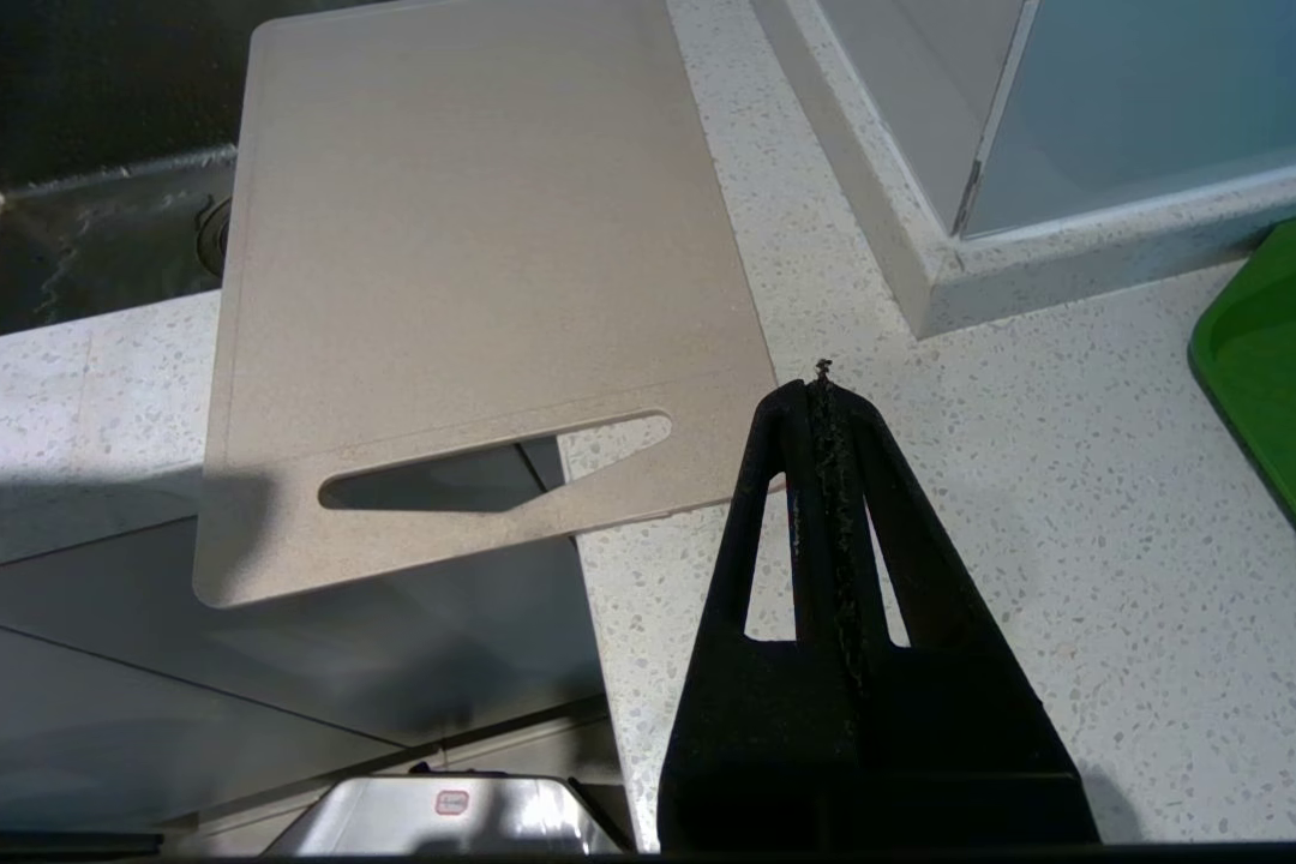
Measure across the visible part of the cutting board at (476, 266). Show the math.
True span ≈ 24.2 cm
Endpoints: (220, 321), (726, 214)
Span in pixels = sqrt((726 - 220)^2 + (321 - 214)^2) = 517 px
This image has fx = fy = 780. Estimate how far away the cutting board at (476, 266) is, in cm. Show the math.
Depth = focal length * true span / span in pixels = 780 * 24.2 / 517 = 36.5 cm
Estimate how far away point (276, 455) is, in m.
0.321
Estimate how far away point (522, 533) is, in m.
0.306
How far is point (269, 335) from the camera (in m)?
0.350
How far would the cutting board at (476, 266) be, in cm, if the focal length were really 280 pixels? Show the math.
Depth = focal length * true span / span in pixels = 280 * 24.2 / 517 = 13.1 cm
